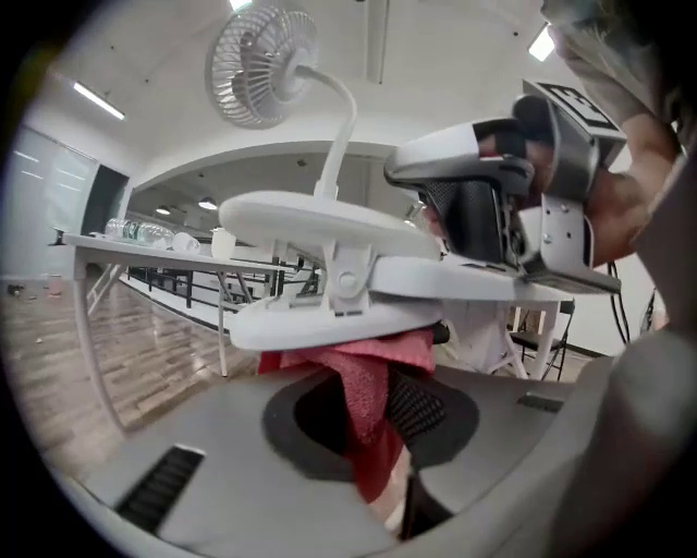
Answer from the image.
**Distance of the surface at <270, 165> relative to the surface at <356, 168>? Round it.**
206cm.

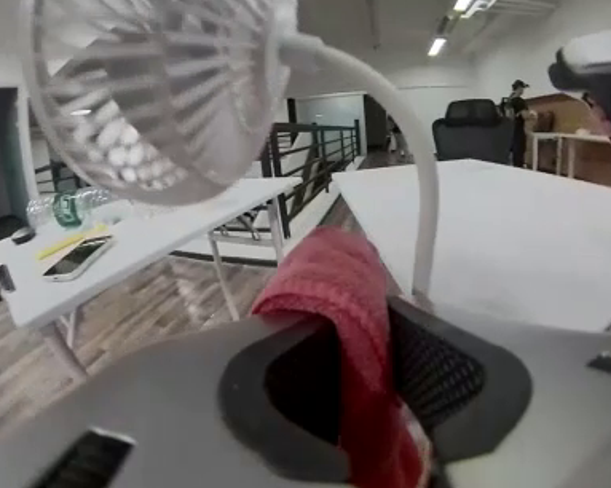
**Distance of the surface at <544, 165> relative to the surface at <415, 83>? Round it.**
337cm.

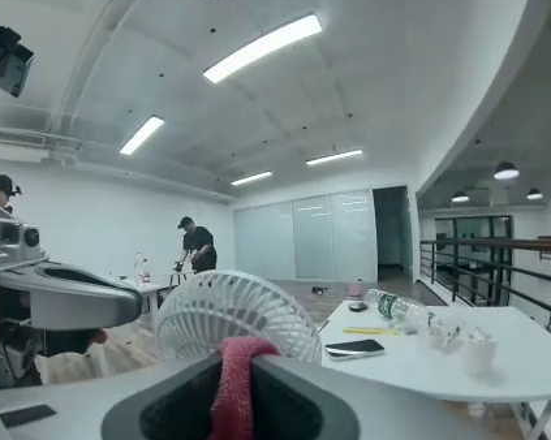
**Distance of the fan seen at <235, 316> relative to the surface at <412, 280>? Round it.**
522cm.

